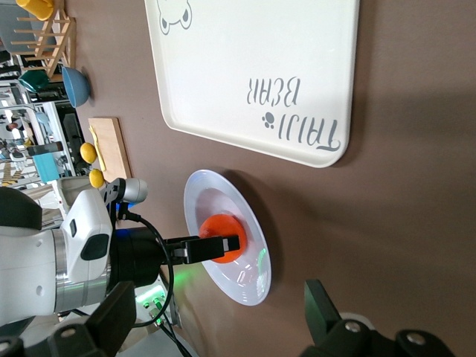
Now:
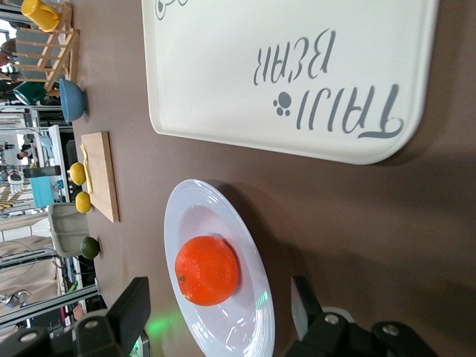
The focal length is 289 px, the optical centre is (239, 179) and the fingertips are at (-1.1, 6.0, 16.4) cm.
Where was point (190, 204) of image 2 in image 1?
[204, 188]
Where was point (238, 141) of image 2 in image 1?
[238, 143]
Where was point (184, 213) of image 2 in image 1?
[199, 194]
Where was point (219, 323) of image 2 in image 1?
[232, 269]
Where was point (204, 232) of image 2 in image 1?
[216, 206]
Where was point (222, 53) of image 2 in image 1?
[221, 75]
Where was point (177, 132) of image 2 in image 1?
[187, 130]
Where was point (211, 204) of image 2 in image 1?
[222, 189]
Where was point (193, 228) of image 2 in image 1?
[208, 205]
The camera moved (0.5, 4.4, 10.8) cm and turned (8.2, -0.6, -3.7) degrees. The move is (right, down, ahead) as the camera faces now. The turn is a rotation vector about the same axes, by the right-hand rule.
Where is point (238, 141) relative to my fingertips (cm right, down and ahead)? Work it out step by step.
Same point in image 1: (238, 143)
Lens distortion: small
With the camera's turn undone = (238, 143) rotated by (-8.2, 0.6, 3.7) degrees = (242, 185)
Parallax in y = 185 − 141 = 44 px
Pixels from centre = 185 − 179 = 6 px
Depth = (focal length × move down − pixels from centre × move ahead) / parallax = (289 × 4.4 − 6 × 10.8) / 44 = (1271.6 − 64.8) / 44 = 1206.8 / 44 = 27.4 cm
Right of the camera = (x − centre x) × depth / focal length = (238 − 239) × 27.4 / 289 = -0.1 cm
Down from the camera = (y − centre y) × depth / focal length = (141 − 179) × 27.4 / 289 = -3.6 cm
From the fingertips = (right, down, depth) − fingertips = (-0.1, -3.6, 27.4) − (-1.1, 6.0, 16.4) = (1.0, -9.6, 11.0) cm
Between the fingers? no
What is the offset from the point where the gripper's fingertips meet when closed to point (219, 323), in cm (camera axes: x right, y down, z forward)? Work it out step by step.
Same point in image 1: (232, 269)
Lens distortion: small
With the camera's turn undone = (232, 269) rotated by (-8.2, 0.6, 3.7) degrees = (227, 316)
Parallax in x = 227 − 219 = 8 px, too small to triangulate
Depth by eye ≈ 34.5 cm
Right of the camera ≈ -2.4 cm
Down from the camera ≈ 17.4 cm
From the fingertips = (right, down, depth) − fingertips = (-2.4, 17.4, 34.5) − (-1.1, 6.0, 16.4) = (-1.3, 11.4, 18.1) cm
Between the fingers? no
